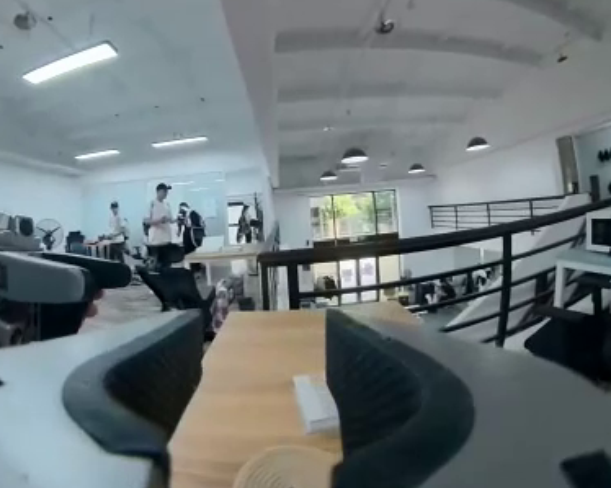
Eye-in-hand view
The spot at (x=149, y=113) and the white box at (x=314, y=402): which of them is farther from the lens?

spot at (x=149, y=113)

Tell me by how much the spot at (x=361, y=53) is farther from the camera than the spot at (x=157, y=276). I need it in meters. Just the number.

1.69

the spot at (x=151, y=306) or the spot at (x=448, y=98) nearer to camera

spot at (x=151, y=306)

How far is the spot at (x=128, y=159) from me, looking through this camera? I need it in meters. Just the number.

4.61

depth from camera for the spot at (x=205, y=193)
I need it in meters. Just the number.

5.17

